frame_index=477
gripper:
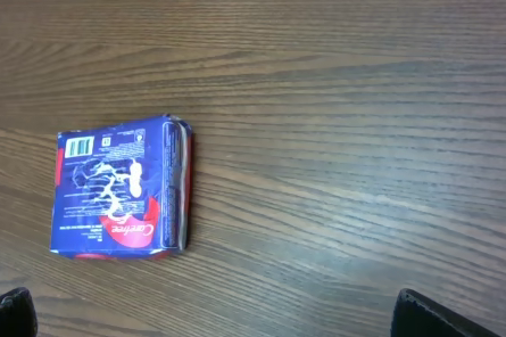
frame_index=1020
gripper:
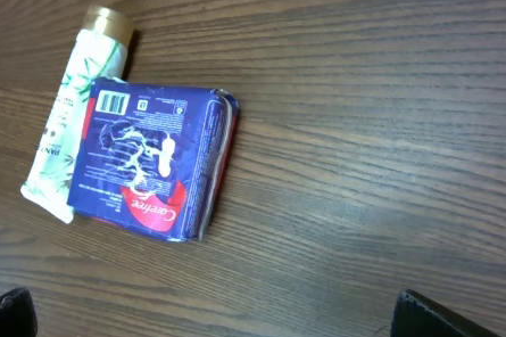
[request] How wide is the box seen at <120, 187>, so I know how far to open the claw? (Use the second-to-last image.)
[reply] Roughly 12.9 cm
